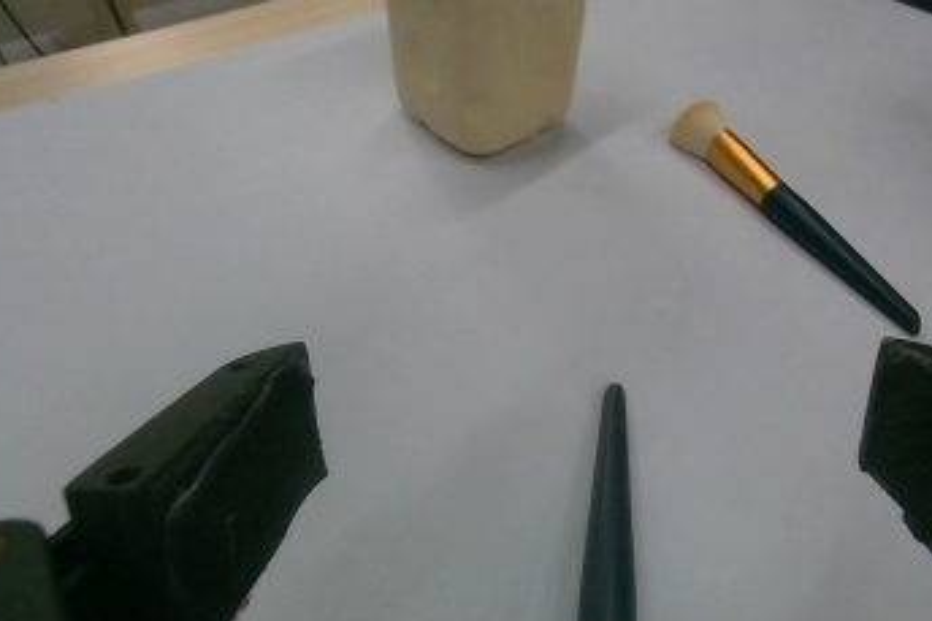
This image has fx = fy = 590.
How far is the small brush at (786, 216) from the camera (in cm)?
31.1
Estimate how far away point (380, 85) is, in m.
0.36
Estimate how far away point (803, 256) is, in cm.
29.6
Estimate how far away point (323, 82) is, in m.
0.35
